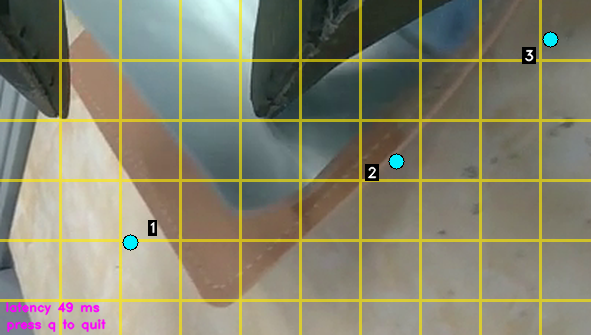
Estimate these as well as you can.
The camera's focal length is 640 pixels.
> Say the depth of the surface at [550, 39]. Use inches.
about 4.9 inches
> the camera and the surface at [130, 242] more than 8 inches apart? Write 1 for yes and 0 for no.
1
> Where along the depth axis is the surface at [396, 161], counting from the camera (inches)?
about 6.1 inches
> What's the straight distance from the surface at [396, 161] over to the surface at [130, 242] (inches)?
about 6.2 inches
